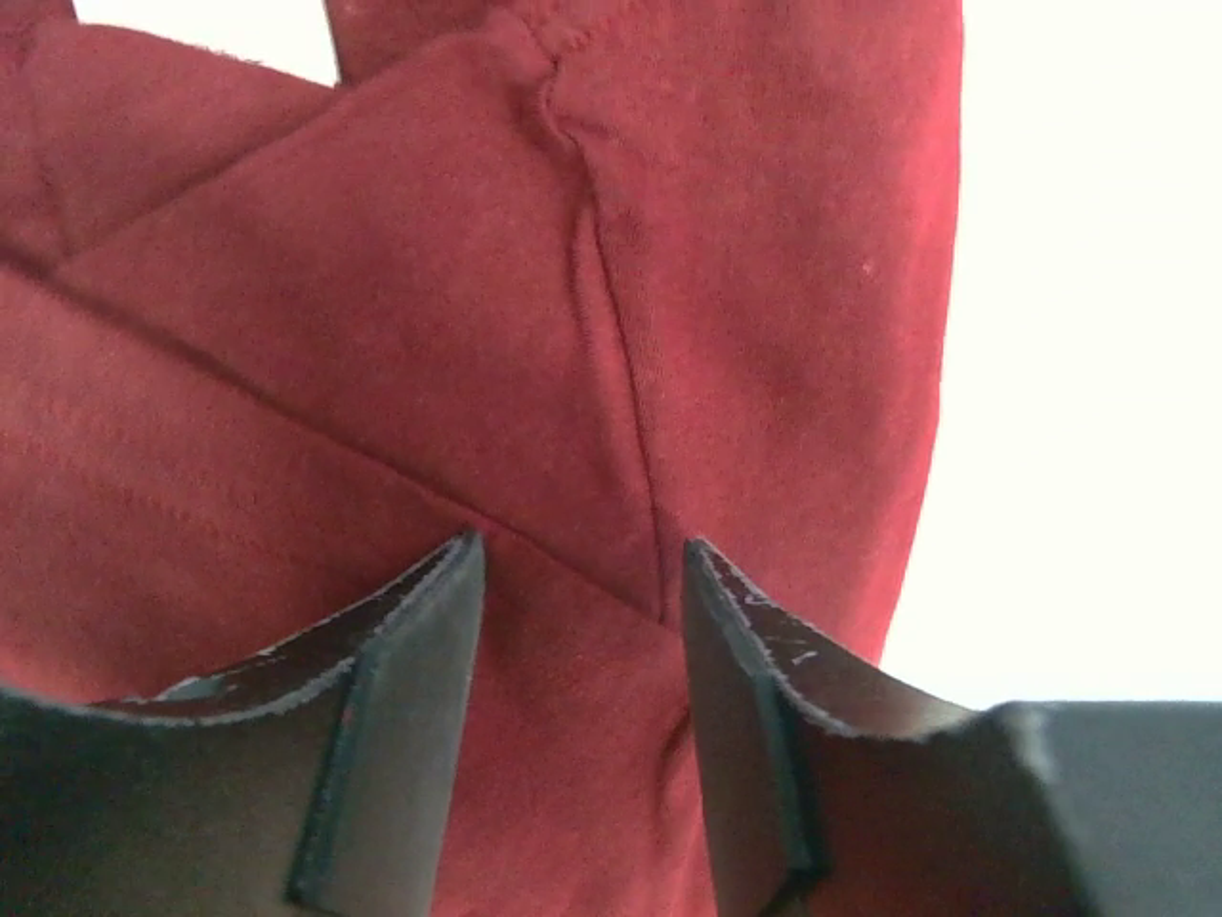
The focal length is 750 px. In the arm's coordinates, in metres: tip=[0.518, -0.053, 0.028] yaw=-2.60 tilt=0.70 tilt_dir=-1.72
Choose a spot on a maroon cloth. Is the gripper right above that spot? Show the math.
Maroon cloth: at (579, 285)
Where the gripper would land: (569, 543)
Gap right in the picture ≈ 0.004 m
Gap up in the picture ≈ 0.051 m
Picture right, in the arm's axes = (cos(yaw), sin(yaw)) = (cos(-2.60), sin(-2.60)) = (-0.857, -0.516)
Picture up, in the arm's axes = (-sin(yaw), cos(yaw)) = (0.516, -0.857)
Move = gap right × picture right + gap up × picture up = 0.004 × (-0.857, -0.516) + 0.051 × (0.516, -0.857) = (0.023, -0.046) m
Goal = tip + move = (0.518, -0.053) + (0.023, -0.046) = (0.541, -0.099) m
Distance to move = √(0.023² + (-0.046)²) = 0.051 m
Lined up (within 0.02 m)? 0.051 ≥ 0.02, so no
